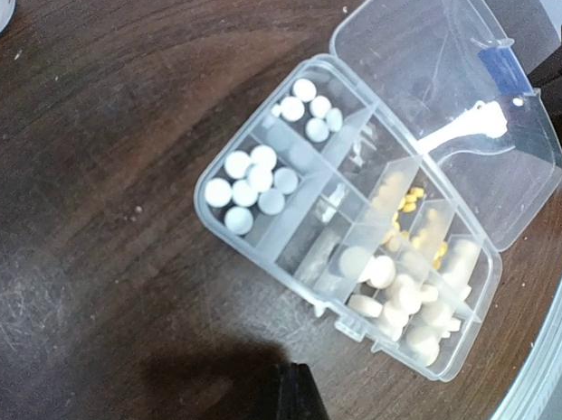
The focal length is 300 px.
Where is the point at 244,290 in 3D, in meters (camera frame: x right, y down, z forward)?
(-0.011, 0.025, 0.092)

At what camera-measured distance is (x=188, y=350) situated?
8.4 cm

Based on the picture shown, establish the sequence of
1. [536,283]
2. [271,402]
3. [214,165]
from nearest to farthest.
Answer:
[271,402], [214,165], [536,283]

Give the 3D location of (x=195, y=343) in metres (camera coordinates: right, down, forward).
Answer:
(-0.027, 0.041, 0.085)

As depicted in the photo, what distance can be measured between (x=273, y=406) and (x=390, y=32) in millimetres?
156

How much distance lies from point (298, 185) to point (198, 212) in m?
0.032

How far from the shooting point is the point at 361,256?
0.304 feet

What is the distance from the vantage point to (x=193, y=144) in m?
0.089

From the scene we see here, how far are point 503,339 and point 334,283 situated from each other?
0.156m

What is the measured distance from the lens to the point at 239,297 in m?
0.091

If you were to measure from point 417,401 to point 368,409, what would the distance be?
0.108ft

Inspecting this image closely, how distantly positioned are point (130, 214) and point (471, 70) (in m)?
0.194

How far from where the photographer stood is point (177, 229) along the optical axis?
0.281 ft

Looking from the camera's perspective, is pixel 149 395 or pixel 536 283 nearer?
pixel 149 395

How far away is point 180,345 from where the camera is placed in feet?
0.274

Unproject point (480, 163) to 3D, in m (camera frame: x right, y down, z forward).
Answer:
(0.109, -0.026, 0.141)

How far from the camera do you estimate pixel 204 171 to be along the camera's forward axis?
89 millimetres

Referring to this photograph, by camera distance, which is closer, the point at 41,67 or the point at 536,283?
the point at 41,67

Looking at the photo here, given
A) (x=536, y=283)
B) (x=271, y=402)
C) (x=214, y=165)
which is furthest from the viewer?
(x=536, y=283)

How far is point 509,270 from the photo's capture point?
153 millimetres

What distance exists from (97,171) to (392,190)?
0.094 metres

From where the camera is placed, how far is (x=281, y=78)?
0.330 ft

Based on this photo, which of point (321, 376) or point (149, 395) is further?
point (321, 376)
